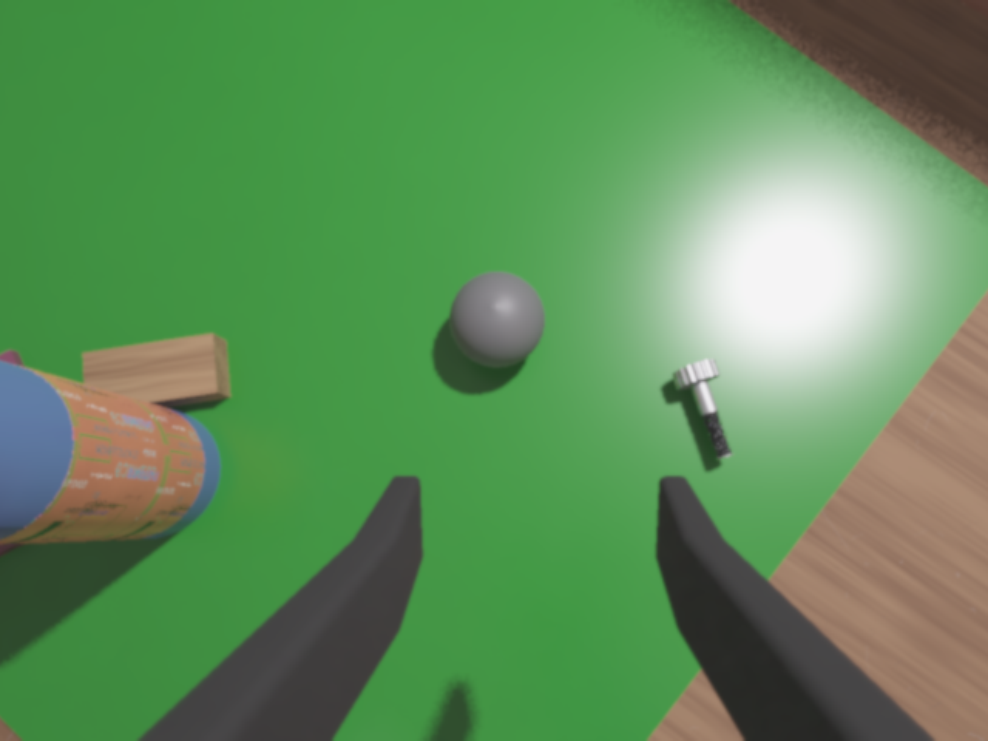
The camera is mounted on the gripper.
Along the approach axis only, how far from the fingertips to the ball?
=> ~137 mm.
Question for the scene: gripper goes 60 mm ahead in its facing direction — is the bottle still beyond it?
=> No.
Give me the range from the camera to the spot at pixel 840,193.
=> ~352 mm.
Under 110 mm from my fingertips to the bolt?
=> No.
Am I to the right of the spot at pixel 45,165, meaning I should slide left?
=> Yes.
Along the hand's own axes, what displacement gets it to the spot at pixel 585,51?
=> Right 22 mm, up 131 mm and forward 234 mm.
What forward distance along the gripper's pointing direction separates the fingertips from the block at 162,371?
=> ~157 mm.
